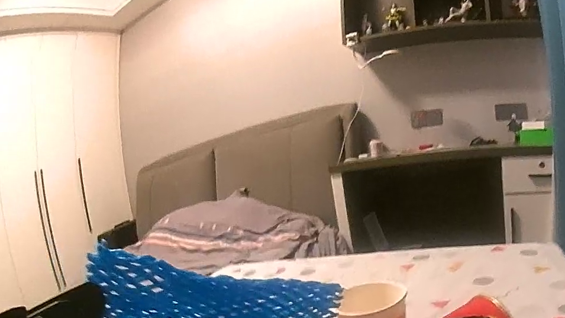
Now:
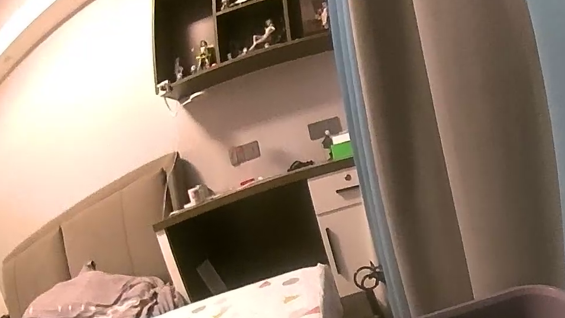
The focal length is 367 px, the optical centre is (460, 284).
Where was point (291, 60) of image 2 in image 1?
[487, 39]
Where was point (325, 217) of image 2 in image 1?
[512, 197]
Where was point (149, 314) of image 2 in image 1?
[309, 251]
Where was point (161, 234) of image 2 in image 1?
[336, 178]
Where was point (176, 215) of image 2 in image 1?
[352, 163]
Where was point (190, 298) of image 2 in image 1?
[355, 245]
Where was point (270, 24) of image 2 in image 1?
[467, 0]
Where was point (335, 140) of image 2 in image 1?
[525, 125]
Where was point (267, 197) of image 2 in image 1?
[453, 166]
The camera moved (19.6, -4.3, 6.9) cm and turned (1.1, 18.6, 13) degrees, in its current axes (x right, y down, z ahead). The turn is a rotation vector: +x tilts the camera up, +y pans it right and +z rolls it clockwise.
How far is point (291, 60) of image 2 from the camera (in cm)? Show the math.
In image 1: (487, 39)
Lens distortion: too large to triangulate
Estimated depth ≈ 152.9 cm
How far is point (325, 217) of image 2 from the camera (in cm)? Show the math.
In image 1: (512, 197)
Lens distortion: too large to triangulate
Estimated depth ≈ 136.6 cm
